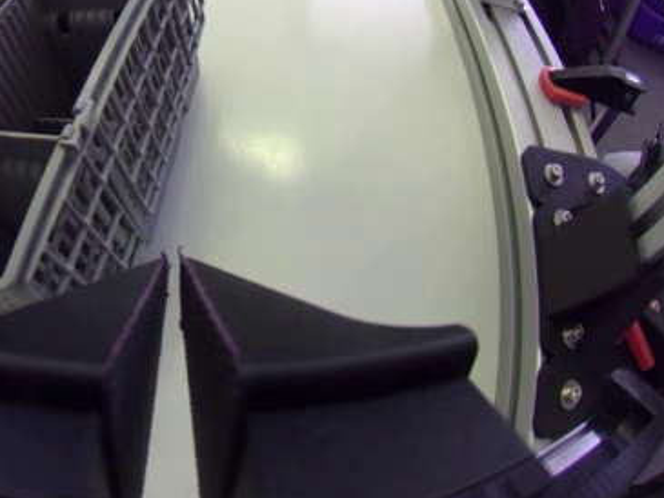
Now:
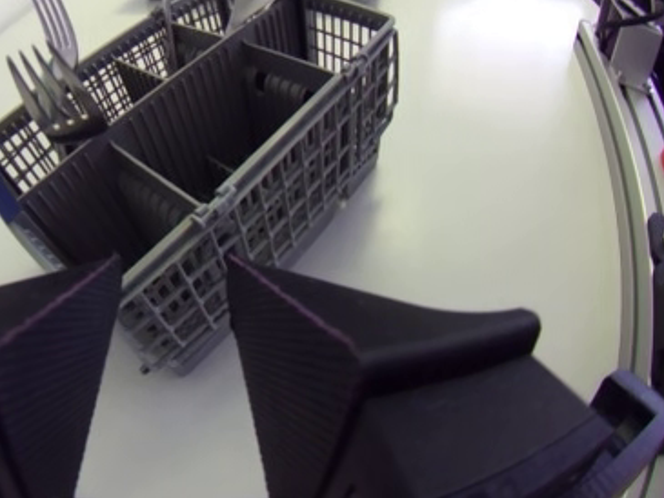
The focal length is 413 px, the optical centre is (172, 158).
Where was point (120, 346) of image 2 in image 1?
out of view
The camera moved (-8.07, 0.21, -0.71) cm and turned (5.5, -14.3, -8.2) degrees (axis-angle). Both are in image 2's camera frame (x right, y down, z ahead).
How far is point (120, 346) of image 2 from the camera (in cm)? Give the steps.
In image 1: out of view, so can't triangulate
Depth ≈ 24.2 cm
